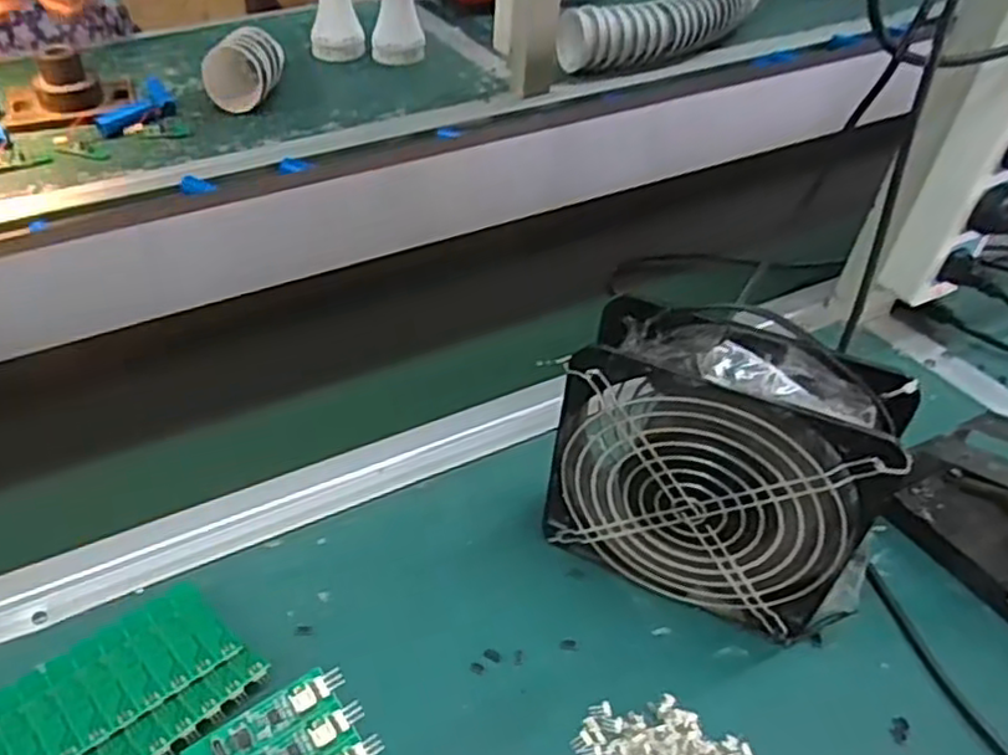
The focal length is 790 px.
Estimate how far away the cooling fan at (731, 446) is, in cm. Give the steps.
Opposite edges: (566, 365), (880, 513)
Physical size ≈ 17.7 cm
Apparent size = √((880 - 566)² + (513 - 365)²) = 347 px
Depth = focal length · physical size / apparent size = 790 · 17.7 / 347 = 40.3 cm
